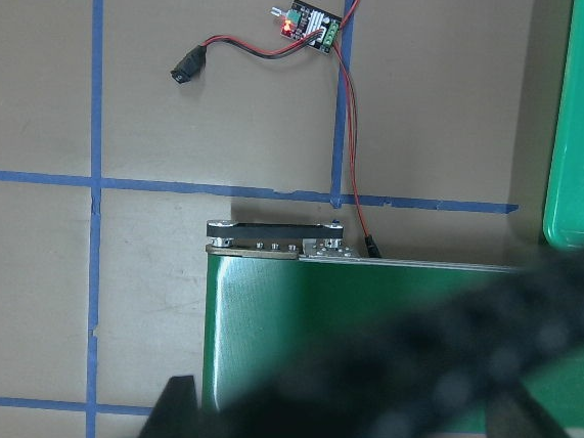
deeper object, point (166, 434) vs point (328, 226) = point (328, 226)
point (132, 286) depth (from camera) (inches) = 19.3
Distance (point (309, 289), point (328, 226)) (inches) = 2.4
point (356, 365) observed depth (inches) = 5.1
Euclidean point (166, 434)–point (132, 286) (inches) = 15.3
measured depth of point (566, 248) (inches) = 17.9
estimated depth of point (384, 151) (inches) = 18.5
